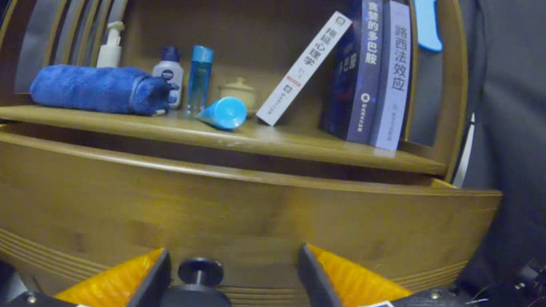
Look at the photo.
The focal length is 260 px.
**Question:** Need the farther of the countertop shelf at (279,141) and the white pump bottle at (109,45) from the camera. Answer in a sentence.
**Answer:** For the countertop shelf at (279,141) versus the white pump bottle at (109,45), the deeper object is the white pump bottle.

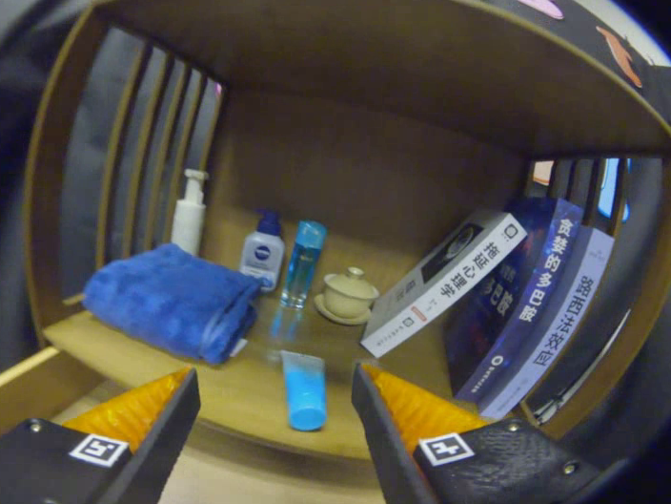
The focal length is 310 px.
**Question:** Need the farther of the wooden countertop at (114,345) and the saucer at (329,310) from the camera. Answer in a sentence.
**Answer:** For the wooden countertop at (114,345) versus the saucer at (329,310), the deeper object is the saucer.

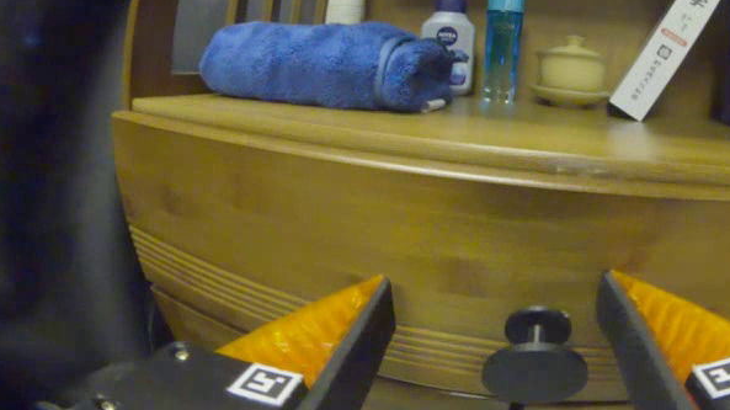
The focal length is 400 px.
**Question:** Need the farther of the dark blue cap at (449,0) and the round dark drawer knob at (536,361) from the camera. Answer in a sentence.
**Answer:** For the dark blue cap at (449,0) versus the round dark drawer knob at (536,361), the deeper object is the dark blue cap.

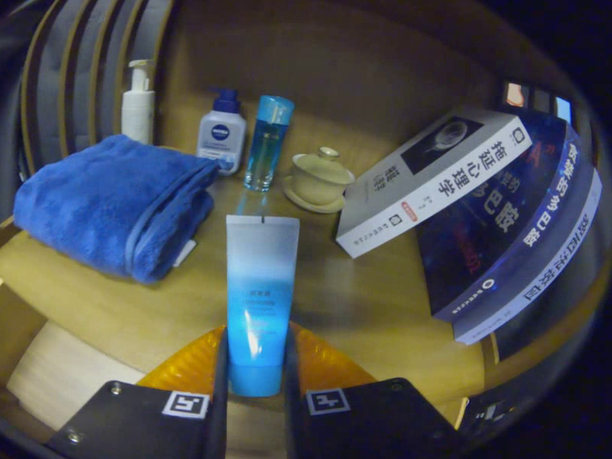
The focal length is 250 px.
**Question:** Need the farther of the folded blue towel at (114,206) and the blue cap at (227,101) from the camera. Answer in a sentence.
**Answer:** For the folded blue towel at (114,206) versus the blue cap at (227,101), the deeper object is the blue cap.

